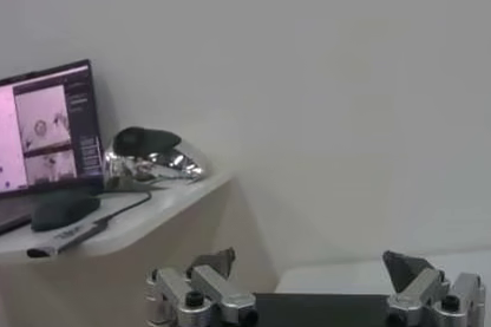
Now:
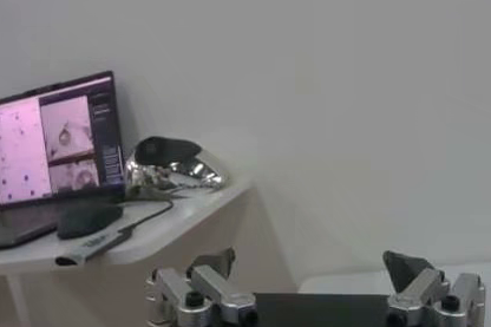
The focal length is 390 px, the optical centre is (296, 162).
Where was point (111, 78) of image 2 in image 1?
[88, 67]
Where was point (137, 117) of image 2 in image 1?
[117, 107]
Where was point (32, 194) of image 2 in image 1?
[7, 185]
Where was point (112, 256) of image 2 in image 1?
[87, 248]
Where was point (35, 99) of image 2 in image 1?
[10, 88]
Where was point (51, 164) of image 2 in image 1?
[26, 155]
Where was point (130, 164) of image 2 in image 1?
[108, 155]
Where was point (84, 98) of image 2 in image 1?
[60, 87]
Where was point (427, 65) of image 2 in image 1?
[408, 57]
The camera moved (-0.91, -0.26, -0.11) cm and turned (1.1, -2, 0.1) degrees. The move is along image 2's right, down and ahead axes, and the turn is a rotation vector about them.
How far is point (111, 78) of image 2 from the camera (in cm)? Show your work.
In image 1: (88, 67)
Lens distortion: small
Corrected for the turn = (88, 67) rotated by (-1.1, 2, -0.1) degrees = (106, 77)
Shift in x = 106 - 111 = -5 px, too small to triangulate
Depth by eye ≈ 74.4 cm
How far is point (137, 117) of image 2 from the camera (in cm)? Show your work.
In image 1: (117, 107)
Lens distortion: small
Corrected for the turn = (117, 107) rotated by (-1.1, 2, -0.1) degrees = (134, 116)
Shift in x = 134 - 137 = -3 px, too small to triangulate
Depth by eye ≈ 77.5 cm
